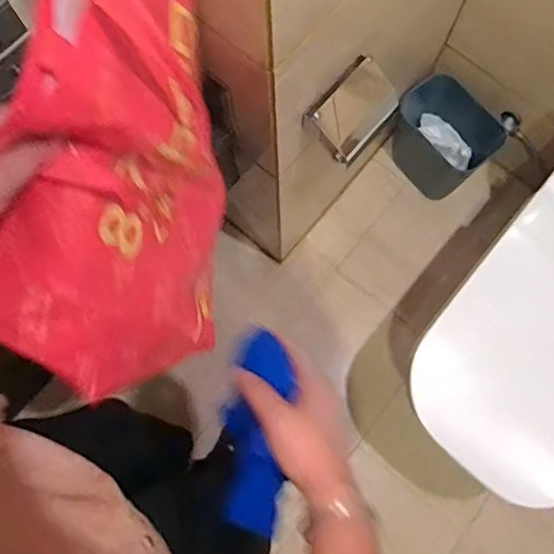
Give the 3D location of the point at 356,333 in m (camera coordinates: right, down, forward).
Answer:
(0.199, 0.136, 1.393)

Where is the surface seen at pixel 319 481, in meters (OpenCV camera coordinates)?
(0.033, 0.150, 0.431)

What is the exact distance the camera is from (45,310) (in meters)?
0.445

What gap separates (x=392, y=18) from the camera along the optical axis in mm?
805

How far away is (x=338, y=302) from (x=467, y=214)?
1.308 feet

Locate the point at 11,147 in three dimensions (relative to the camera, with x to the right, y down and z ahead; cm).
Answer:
(-17.1, -8.5, 36.2)

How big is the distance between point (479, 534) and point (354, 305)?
56.2 centimetres

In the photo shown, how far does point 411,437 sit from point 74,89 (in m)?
1.126

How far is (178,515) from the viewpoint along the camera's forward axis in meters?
0.734

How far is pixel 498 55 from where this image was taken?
3.745 feet

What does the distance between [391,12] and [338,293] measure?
0.799 metres

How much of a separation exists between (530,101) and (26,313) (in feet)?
3.670

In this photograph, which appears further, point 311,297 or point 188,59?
point 311,297

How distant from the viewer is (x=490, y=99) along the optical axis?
4.079 feet

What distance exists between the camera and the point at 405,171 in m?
1.415

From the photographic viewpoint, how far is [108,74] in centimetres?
35.2

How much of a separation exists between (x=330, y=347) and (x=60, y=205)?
3.526 ft

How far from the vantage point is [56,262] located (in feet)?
1.426

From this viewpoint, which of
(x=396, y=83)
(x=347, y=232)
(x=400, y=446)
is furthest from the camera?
(x=347, y=232)

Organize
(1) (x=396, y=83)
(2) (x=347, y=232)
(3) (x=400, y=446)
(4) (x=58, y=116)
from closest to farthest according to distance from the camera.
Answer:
(4) (x=58, y=116), (1) (x=396, y=83), (3) (x=400, y=446), (2) (x=347, y=232)

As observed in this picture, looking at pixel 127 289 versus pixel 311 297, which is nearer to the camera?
pixel 127 289

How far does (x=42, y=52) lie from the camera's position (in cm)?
32.8

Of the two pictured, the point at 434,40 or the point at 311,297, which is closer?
the point at 434,40
